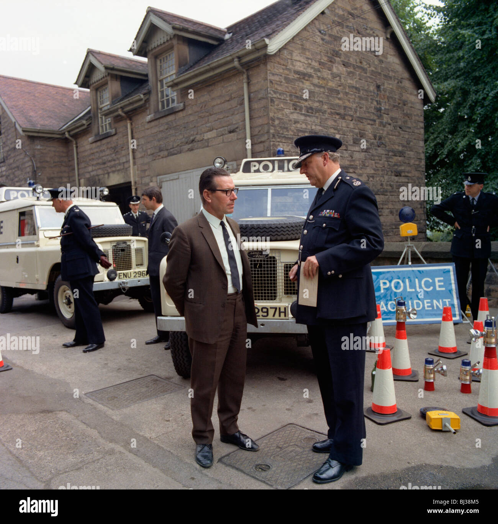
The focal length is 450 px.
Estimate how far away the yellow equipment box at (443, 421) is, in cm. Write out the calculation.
Endpoints: (425, 417), (460, 423)
True size ≈ 26.7 cm
Size in pixels = √((460 − 425)² + (423 − 417)²) = 36 px
Depth = focal length × true size ÷ size in pixels = 450 × 26.7 ÷ 36 = 333.8 cm
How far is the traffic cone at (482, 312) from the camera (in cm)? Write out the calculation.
Endpoints: (487, 297), (483, 325)
True size ≈ 32.7 cm
Size in pixels = √((487 − 483)² + (325 − 297)²) = 28 px
Depth = focal length × true size ÷ size in pixels = 450 × 32.7 ÷ 28 = 525.5 cm
